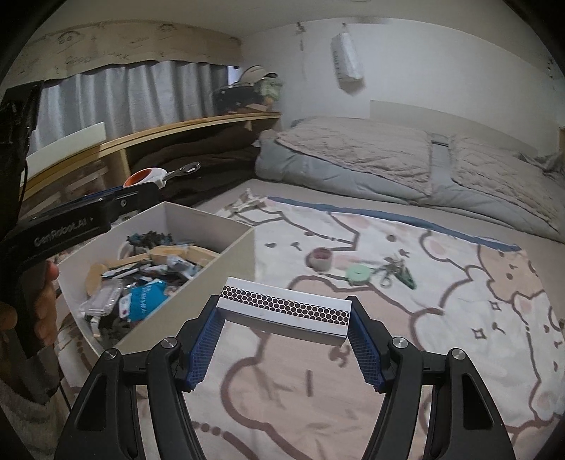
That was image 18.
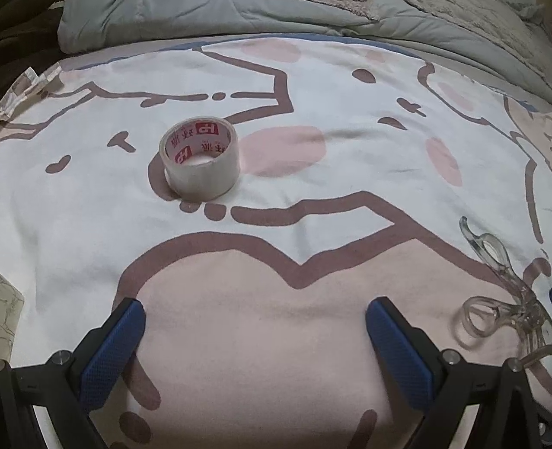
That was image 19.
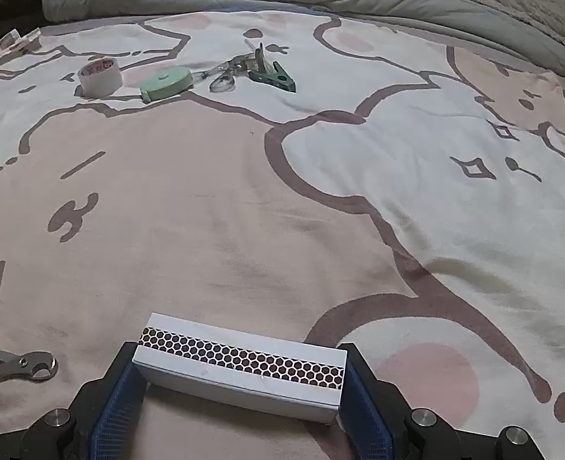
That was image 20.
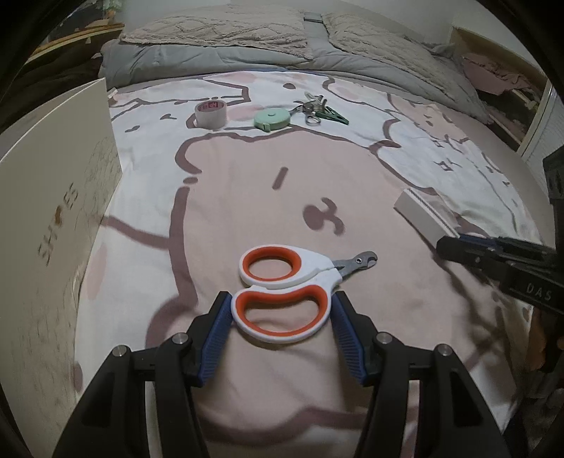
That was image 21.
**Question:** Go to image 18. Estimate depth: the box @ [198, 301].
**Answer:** 267 mm

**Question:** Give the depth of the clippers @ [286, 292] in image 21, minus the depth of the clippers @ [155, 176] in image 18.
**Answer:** -37 mm

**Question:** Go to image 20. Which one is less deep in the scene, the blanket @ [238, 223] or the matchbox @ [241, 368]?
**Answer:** The matchbox

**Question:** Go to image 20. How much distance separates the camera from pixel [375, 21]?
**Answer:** 643 mm

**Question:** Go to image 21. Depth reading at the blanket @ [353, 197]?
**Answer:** 176 mm

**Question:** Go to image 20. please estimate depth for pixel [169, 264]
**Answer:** 140 mm

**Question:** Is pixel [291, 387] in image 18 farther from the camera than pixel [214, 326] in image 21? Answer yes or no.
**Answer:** Yes

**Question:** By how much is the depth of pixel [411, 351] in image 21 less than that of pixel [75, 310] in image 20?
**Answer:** 53 mm

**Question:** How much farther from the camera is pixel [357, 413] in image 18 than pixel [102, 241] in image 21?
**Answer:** 52 mm

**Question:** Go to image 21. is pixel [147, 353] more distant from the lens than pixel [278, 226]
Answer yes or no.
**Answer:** No

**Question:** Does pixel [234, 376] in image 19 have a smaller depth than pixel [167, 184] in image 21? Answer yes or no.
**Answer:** Yes

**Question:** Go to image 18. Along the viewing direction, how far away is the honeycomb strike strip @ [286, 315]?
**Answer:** 95 mm

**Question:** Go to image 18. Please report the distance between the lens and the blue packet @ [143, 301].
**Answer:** 231 mm

